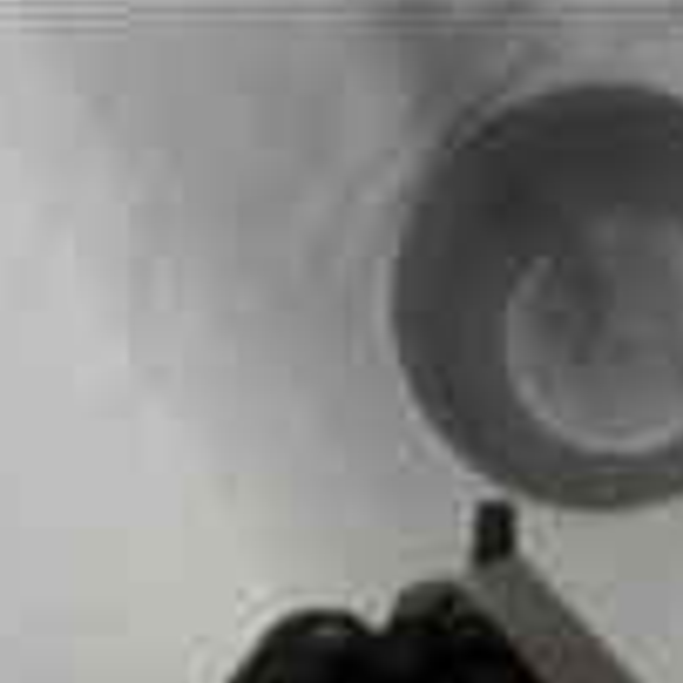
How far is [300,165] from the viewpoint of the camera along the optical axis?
0.349 metres

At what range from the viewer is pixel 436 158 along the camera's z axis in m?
0.339

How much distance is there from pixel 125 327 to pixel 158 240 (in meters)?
0.041

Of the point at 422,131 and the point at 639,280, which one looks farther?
the point at 422,131

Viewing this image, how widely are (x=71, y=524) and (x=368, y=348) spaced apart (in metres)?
0.161

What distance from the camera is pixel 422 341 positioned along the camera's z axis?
0.309m

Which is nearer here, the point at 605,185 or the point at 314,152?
the point at 605,185

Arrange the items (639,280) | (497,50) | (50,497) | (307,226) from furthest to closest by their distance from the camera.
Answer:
(50,497) → (307,226) → (497,50) → (639,280)

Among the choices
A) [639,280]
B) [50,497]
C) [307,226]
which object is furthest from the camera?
[50,497]

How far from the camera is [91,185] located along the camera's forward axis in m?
0.366

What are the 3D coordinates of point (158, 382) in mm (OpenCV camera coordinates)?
(-77, 19, 378)

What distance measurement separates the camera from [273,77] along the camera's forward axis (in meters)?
0.344

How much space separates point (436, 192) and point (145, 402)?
0.158m

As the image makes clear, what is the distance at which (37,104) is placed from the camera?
36.3 cm

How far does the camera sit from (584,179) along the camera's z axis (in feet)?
0.928

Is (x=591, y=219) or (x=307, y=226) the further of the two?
(x=307, y=226)

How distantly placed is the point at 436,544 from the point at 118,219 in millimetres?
193

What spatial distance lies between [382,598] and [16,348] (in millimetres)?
193

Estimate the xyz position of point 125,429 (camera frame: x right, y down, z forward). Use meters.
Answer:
(-0.093, 0.040, 0.385)

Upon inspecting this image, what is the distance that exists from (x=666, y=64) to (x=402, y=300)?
140 millimetres

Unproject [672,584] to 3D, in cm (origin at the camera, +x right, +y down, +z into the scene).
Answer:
(15.5, 11.5, 35.7)

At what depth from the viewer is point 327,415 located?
369 millimetres

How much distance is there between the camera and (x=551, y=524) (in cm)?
36.2
